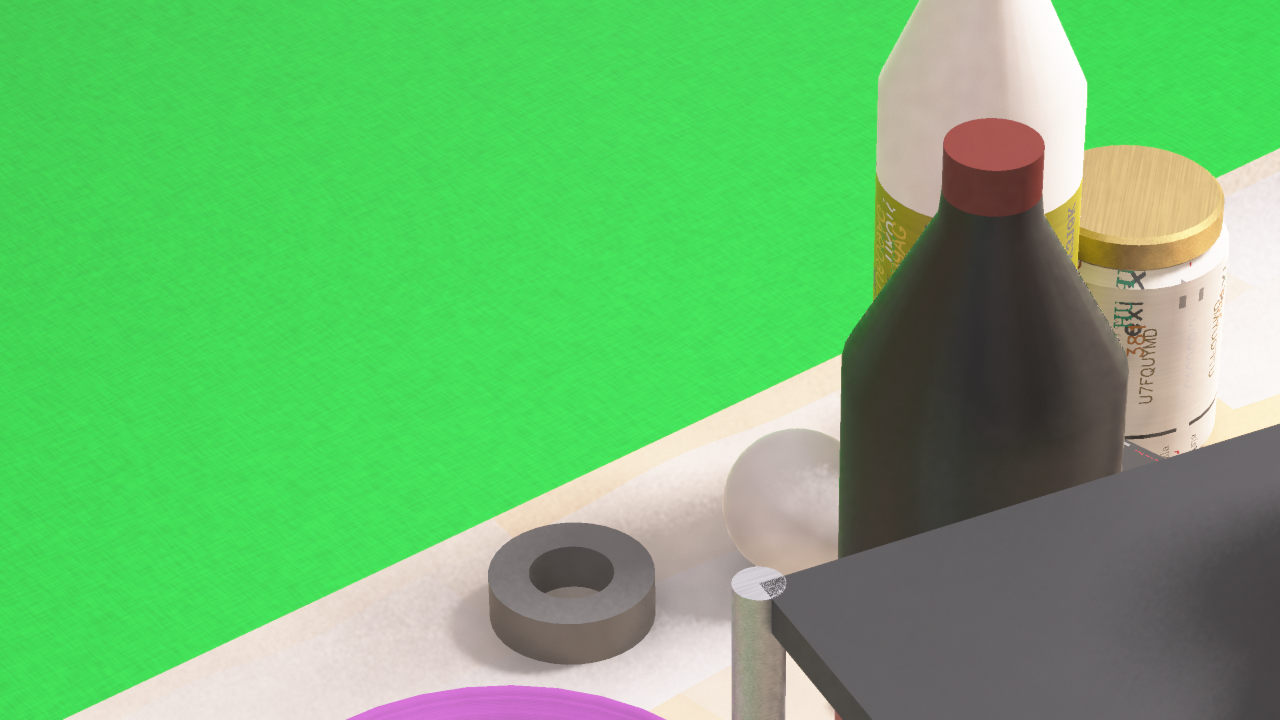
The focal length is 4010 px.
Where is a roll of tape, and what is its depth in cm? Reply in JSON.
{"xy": [576, 619], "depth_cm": 147.4}
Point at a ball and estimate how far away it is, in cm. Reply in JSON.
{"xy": [785, 500], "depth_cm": 148.8}
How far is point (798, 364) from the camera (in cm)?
312.8
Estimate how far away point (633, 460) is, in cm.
158.9
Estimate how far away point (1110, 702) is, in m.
1.090
